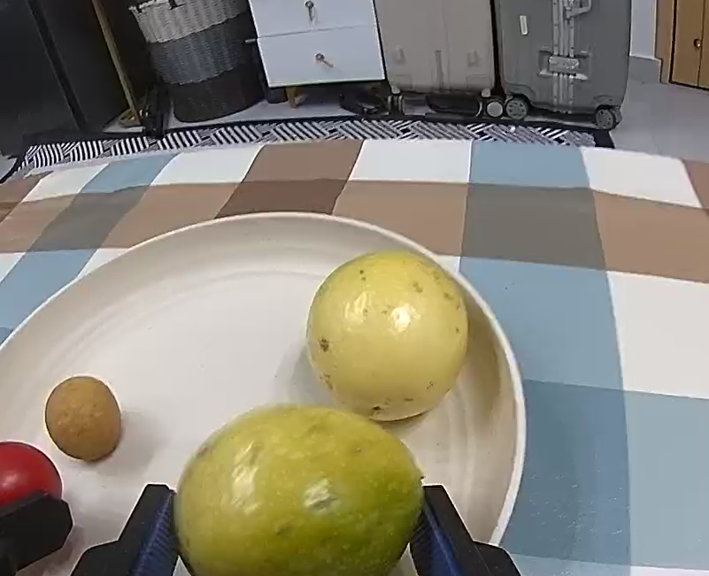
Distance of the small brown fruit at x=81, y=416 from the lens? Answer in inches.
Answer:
6.8 in
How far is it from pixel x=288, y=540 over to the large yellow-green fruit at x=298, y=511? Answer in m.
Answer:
0.006 m
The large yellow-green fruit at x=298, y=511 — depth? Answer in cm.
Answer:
9.5 cm
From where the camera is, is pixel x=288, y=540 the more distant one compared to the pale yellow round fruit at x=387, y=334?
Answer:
no
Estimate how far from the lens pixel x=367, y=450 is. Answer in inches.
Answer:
4.2 in
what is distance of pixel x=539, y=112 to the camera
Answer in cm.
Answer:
154.1 cm
